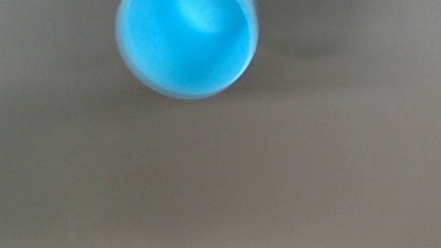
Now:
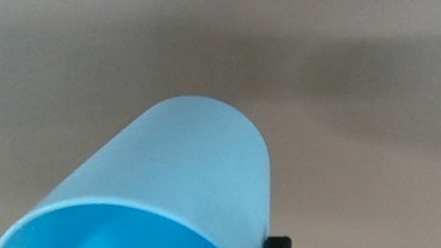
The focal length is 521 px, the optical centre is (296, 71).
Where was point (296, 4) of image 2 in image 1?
out of view
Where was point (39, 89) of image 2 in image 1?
out of view
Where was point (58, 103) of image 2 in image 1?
out of view
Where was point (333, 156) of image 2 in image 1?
hidden
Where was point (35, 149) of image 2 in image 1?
out of view
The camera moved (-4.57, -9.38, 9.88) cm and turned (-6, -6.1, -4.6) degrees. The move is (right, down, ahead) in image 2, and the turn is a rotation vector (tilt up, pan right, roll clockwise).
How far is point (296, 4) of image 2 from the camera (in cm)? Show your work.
In image 1: out of view, so can't triangulate
Depth by eye ~ 25.6 cm
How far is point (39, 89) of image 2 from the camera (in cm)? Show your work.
In image 1: out of view, so can't triangulate
Depth by eye ~ 30.7 cm
